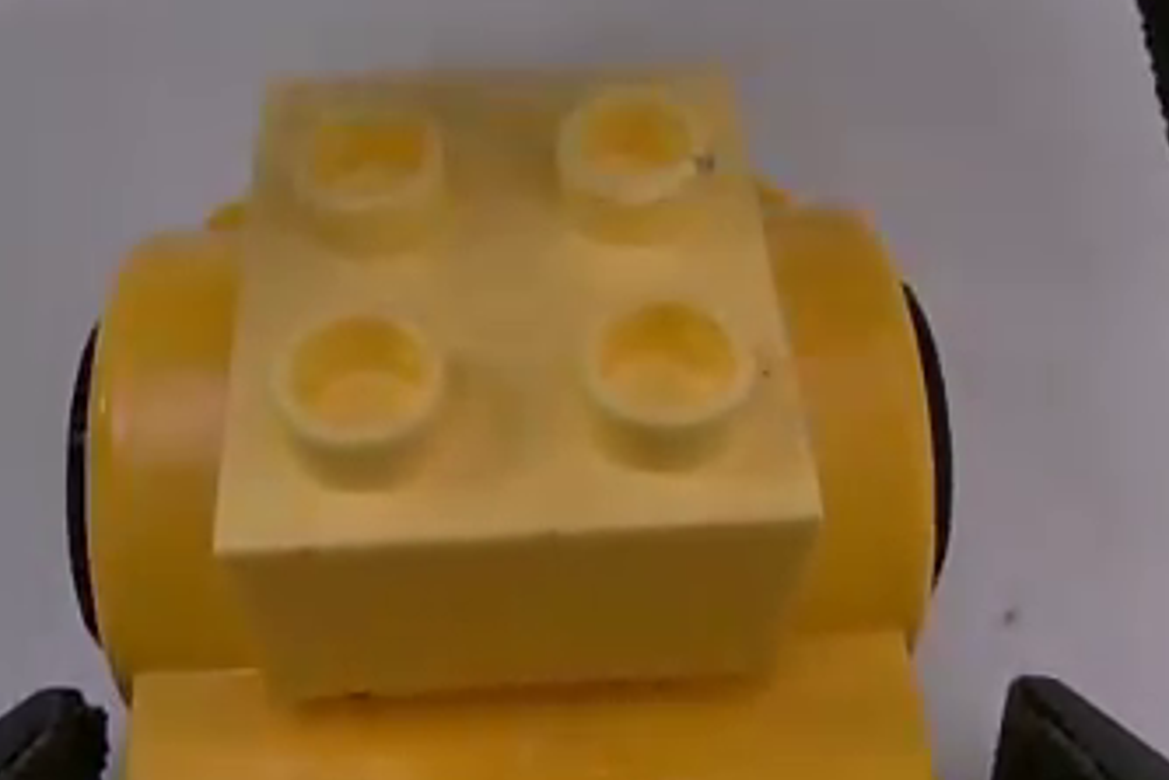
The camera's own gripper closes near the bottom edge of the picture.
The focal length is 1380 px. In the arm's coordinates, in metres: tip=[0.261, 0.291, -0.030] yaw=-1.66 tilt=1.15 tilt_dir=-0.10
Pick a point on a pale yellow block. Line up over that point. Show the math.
Pale yellow block: at (509, 403)
Where the gripper would land: (553, 763)
Error right in the image ≈ -0.003 m
Error up in the image ≈ 0.009 m
Image right, in the arm's axes = (cos(yaw), sin(yaw)) = (cos(-1.66), sin(-1.66)) = (-0.089, -0.996)
Image up, in the arm's axes = (-sin(yaw), cos(yaw)) = (0.996, -0.089)
Move = error right × image right + error up × image up = -0.003 × (-0.089, -0.996) + 0.009 × (0.996, -0.089) = (0.009, 0.002) m
Target = tip + move = (0.261, 0.291) + (0.009, 0.002) = (0.270, 0.293) m
Length of the move = √(0.009² + 0.002²) = 0.009 m
Lined up before the move (within 0.02 m)? 0.009 < 0.02, so yes
